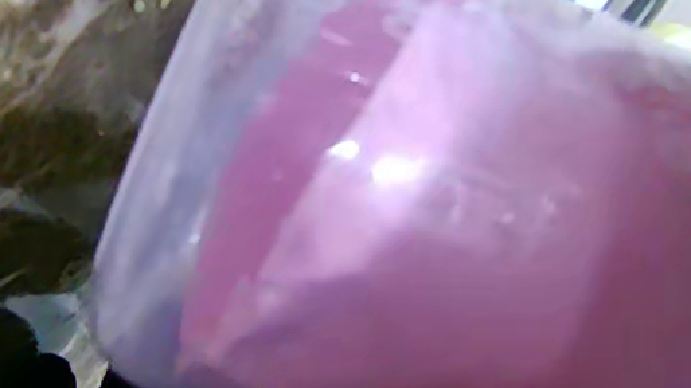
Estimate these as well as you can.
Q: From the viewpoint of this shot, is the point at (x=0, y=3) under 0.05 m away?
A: No
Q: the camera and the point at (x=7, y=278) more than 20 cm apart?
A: No
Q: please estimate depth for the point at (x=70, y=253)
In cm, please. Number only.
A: 14.5
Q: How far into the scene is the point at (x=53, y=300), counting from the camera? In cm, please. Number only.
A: 15.2
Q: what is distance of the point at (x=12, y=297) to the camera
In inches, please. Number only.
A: 5.4
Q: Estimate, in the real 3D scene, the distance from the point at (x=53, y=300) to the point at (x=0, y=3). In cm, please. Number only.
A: 8.2
